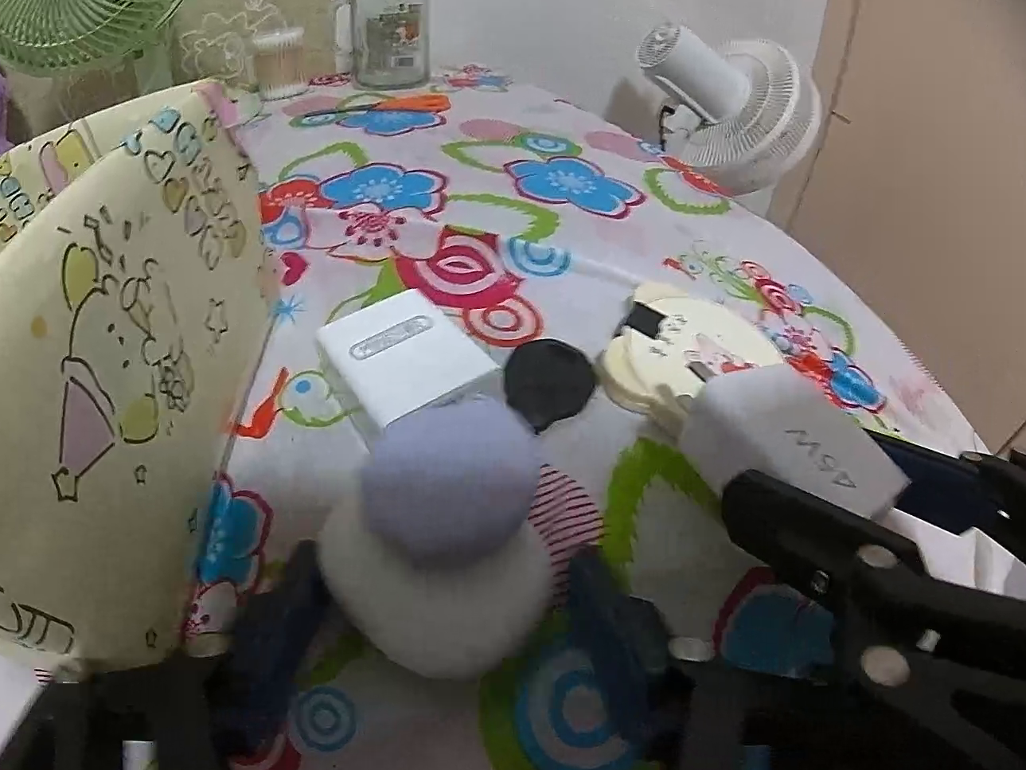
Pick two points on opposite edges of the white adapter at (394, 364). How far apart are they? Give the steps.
Real span ≈ 3.9 cm
Endpoints: (342, 384), (468, 336)
Span in the image = √((468 - 342)² + (384 - 336)²) = 135 px
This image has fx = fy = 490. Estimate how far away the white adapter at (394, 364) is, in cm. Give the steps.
Distance from the camera = focal length · real span / span in the image = 490 · 3.9 / 135 = 14.2 cm
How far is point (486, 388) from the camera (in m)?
0.136
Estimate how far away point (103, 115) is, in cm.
11.1
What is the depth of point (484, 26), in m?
0.487
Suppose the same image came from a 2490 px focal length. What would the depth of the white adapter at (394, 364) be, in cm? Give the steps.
Distance from the camera = focal length · real span / span in the image = 2490 · 3.9 / 135 = 71.9 cm
